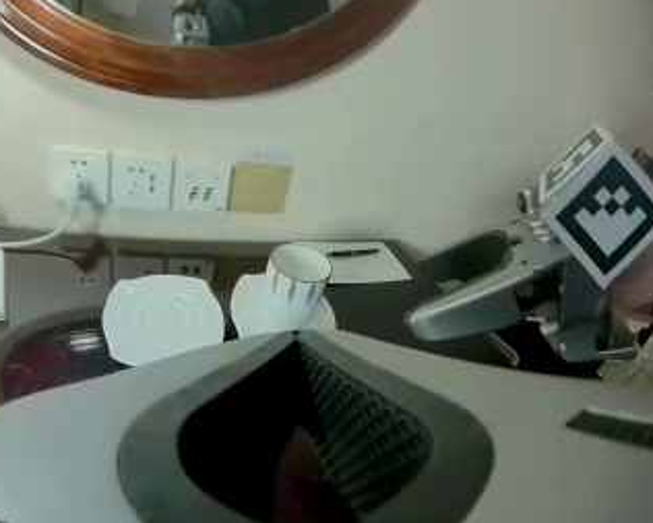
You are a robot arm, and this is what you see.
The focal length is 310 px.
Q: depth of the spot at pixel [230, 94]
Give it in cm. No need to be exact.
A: 37 cm
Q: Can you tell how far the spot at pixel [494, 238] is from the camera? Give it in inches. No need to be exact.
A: 11 in
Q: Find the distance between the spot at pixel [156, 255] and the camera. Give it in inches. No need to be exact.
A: 18 in
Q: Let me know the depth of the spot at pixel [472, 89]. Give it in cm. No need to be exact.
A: 57 cm
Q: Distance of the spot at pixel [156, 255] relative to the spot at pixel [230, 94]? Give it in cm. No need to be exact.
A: 28 cm
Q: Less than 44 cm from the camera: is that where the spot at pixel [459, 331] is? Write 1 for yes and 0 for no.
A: 1
